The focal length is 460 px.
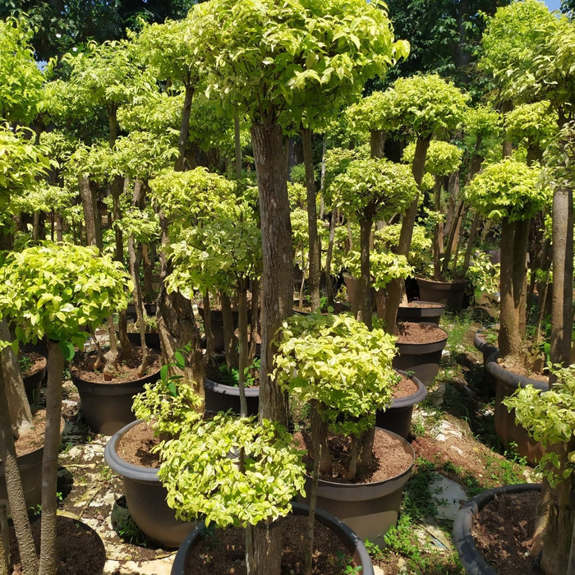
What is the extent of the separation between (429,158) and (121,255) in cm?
481

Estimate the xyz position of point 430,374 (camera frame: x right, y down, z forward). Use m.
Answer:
(1.56, 0.95, 5.07)

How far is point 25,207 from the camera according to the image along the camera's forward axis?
4.33 metres

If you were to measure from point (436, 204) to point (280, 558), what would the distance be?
6875 mm

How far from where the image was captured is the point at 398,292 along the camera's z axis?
4199 millimetres

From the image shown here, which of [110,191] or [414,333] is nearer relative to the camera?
[414,333]

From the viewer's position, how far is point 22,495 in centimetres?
226

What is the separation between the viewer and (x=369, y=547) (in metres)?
2.94

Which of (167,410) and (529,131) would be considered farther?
(529,131)

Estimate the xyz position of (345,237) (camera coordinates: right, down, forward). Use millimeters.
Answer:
(884, -759, 7055)

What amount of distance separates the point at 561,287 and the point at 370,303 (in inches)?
46.3

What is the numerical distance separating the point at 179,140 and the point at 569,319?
2920mm

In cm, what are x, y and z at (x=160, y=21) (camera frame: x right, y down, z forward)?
(-350, -732, 1273)

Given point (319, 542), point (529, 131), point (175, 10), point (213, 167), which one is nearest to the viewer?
point (319, 542)

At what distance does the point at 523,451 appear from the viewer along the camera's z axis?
3.88 meters

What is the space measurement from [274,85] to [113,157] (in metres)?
2.43

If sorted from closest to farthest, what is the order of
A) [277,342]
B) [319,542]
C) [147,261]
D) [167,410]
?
[277,342] → [319,542] → [167,410] → [147,261]

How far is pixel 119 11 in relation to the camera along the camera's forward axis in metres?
12.3

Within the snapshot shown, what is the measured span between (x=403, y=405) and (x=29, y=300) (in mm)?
2802

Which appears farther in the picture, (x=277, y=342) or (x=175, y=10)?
(x=175, y=10)

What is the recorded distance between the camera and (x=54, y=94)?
440cm

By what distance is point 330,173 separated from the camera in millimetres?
6574

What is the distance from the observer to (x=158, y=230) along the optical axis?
4070mm
